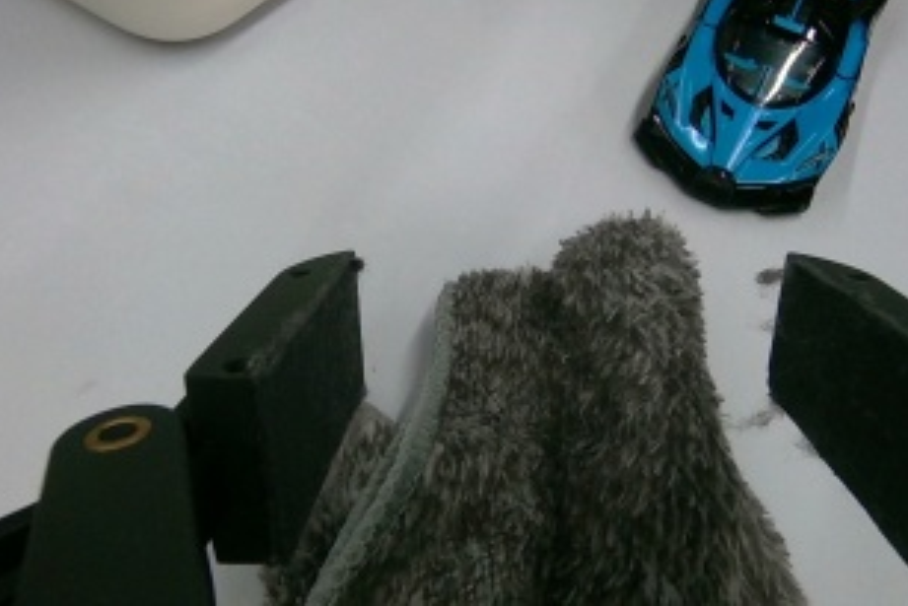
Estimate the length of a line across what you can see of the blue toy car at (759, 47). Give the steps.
True size ≈ 6.3 cm
Edge pixels: (699, 18), (854, 92)
Size in the image = sqrt((854 - 699)^2 + (92 - 18)^2) = 172 px
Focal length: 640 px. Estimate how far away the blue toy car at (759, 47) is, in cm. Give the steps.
Depth = focal length * true size / size in the image = 640 * 6.3 / 172 = 23.4 cm
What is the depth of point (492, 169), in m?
0.234
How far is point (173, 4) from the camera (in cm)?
22.8
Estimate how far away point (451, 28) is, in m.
0.269
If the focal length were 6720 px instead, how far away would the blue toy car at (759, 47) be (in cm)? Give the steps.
Depth = focal length * true size / size in the image = 6720 * 6.3 / 172 = 246.1 cm
